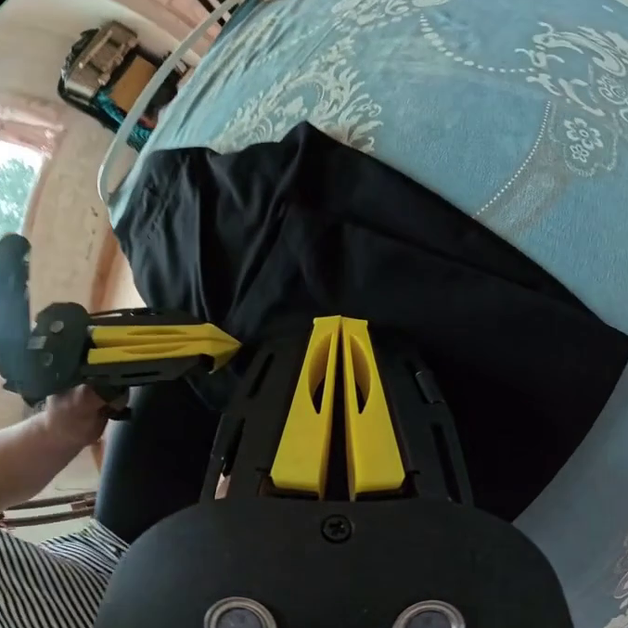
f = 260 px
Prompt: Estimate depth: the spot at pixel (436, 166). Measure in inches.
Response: 8.4

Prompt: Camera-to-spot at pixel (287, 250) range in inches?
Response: 10.6

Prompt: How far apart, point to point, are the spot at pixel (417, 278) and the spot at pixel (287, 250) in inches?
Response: 5.4

